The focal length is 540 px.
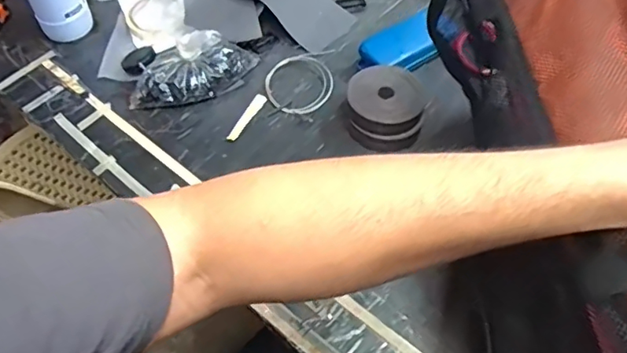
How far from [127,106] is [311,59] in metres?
0.268

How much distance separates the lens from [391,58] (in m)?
0.735

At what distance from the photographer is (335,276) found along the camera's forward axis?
31.0 cm

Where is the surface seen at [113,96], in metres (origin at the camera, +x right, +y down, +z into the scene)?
(-0.284, -0.114, 0.753)

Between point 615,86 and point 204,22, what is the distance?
22.12 inches

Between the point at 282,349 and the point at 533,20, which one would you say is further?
the point at 282,349

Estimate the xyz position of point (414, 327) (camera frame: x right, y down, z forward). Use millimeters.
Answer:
(104, 157, 570)

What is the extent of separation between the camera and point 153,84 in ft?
2.345

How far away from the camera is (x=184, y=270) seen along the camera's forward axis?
0.978 feet

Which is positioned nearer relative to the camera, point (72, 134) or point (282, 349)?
point (282, 349)

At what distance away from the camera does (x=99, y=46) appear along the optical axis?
2.686ft

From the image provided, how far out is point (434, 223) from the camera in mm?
288

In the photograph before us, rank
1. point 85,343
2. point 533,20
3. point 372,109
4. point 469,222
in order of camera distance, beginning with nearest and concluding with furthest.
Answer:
point 85,343 < point 469,222 < point 533,20 < point 372,109

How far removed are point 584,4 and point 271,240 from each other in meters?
0.295

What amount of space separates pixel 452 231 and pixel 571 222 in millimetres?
60

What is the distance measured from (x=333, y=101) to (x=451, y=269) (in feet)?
0.907

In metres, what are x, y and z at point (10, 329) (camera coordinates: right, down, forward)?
(-0.133, 0.067, 0.234)

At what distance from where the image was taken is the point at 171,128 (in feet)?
2.344

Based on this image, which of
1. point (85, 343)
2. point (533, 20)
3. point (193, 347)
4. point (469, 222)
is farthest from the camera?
point (193, 347)

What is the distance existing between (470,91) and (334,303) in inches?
10.60

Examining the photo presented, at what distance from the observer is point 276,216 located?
0.299 metres

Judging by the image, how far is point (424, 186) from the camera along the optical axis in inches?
11.46

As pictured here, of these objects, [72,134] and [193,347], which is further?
[193,347]
